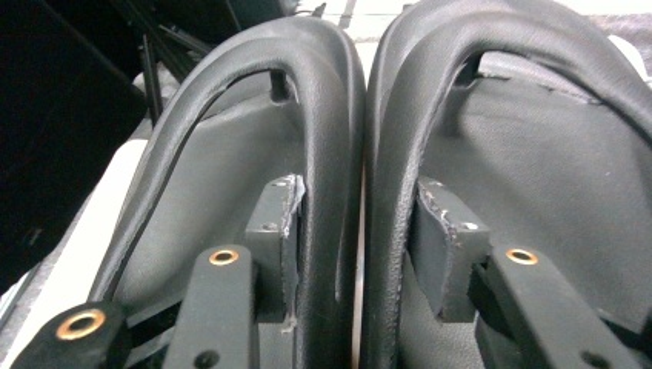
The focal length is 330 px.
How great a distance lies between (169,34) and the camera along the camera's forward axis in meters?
1.244

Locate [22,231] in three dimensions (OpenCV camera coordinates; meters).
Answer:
(-0.926, 0.141, 1.016)

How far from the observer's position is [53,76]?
1.007 m

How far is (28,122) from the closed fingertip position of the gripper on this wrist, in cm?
123.6

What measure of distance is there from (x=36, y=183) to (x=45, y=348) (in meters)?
1.280

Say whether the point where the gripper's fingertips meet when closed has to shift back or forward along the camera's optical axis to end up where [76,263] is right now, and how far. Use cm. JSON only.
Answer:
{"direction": "forward", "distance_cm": 27.5}

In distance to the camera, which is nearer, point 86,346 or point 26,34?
point 86,346

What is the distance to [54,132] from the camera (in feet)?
3.402

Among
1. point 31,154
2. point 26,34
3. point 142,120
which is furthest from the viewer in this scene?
point 142,120

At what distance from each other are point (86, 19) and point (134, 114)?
35.1 centimetres

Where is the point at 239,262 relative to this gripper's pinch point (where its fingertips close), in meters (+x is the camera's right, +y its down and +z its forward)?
(-0.026, 0.007, -0.045)

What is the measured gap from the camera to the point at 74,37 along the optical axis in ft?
3.473

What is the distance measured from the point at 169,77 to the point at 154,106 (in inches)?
9.77

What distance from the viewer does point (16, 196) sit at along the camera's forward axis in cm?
97.8

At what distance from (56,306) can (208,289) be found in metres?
0.427

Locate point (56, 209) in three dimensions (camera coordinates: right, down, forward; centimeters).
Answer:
(-88.2, 8.1, 108.7)

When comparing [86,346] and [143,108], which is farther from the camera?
[143,108]

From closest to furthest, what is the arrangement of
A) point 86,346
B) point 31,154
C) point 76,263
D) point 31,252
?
point 86,346
point 76,263
point 31,154
point 31,252

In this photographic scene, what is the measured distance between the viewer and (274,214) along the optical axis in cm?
7.7

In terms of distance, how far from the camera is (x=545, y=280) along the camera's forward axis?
0.207ft

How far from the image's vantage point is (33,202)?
1020mm

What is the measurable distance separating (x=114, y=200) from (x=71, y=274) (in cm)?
9.5

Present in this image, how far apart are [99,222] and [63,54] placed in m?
0.934

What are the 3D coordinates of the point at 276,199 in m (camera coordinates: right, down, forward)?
(-0.012, 0.003, 0.084)

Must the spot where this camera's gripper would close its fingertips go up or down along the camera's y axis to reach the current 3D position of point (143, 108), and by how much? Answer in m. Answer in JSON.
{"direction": "up", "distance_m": 0.323}

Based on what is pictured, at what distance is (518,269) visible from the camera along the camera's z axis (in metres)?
0.065

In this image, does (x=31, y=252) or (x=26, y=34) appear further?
(x=31, y=252)
